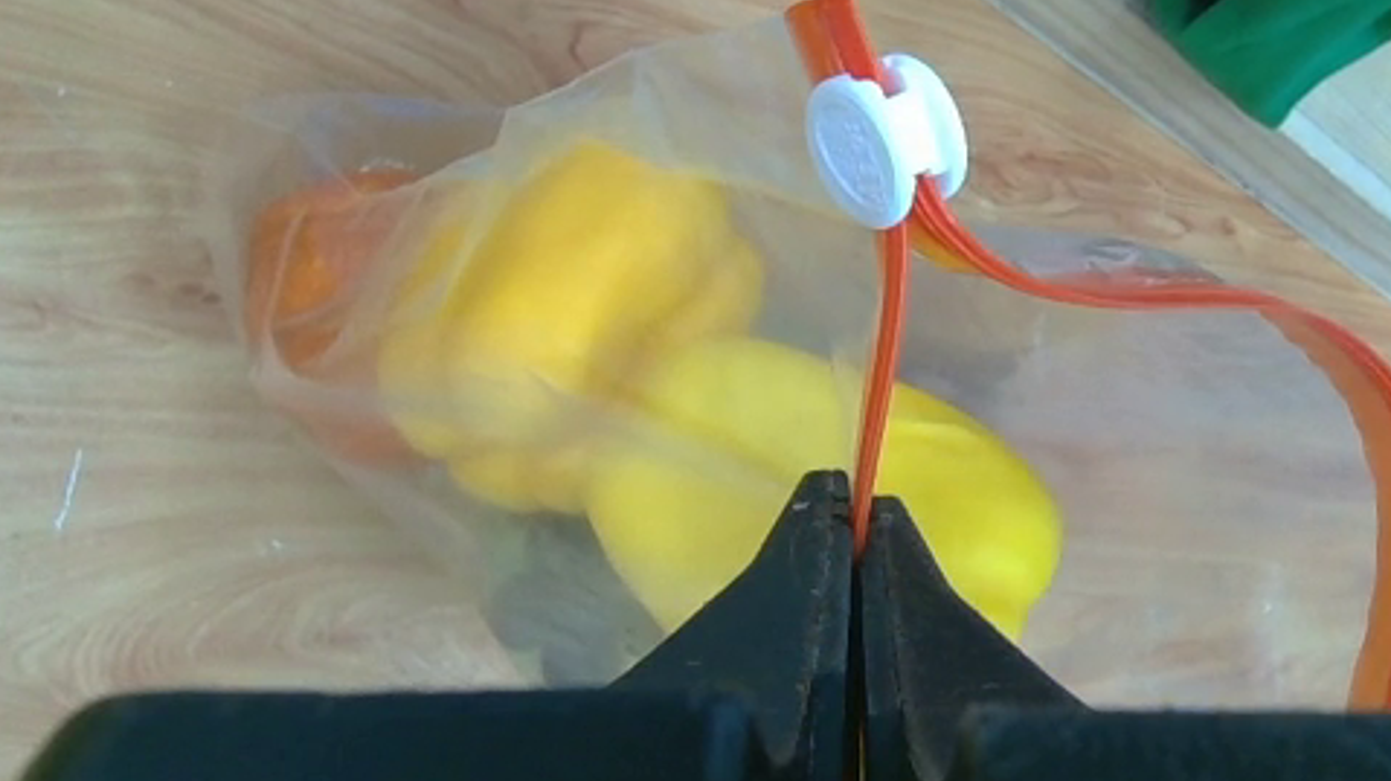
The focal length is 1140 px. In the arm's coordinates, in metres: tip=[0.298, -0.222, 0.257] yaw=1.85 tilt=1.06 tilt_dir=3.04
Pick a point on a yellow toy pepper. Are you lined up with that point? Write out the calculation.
Yellow toy pepper: pixel (588, 280)
Going straight down, the gripper lands at: (429, 475)
Offset right in the image ≈ -0.008 m (as if seen from straight overhead; perspective puts the point's pixel right of the landing spot)
Offset up in the image ≈ 0.041 m
Image right, in the arm's axes = (cos(yaw), sin(yaw)) = (cos(1.85), sin(1.85)) = (-0.276, 0.961)
Image up, in the arm's axes = (-sin(yaw), cos(yaw)) = (-0.961, -0.276)
Move = offset right · image right + offset up · image up = -0.008 · (-0.276, 0.961) + 0.041 · (-0.961, -0.276) = (-0.037, -0.019) m
Target = tip + move = (0.298, -0.222) + (-0.037, -0.019) = (0.261, -0.241) m
Length of the move = √((-0.037)² + (-0.019)²) = 0.042 m
Lined up (within 0.02 m)? 0.042 ≥ 0.02, so no
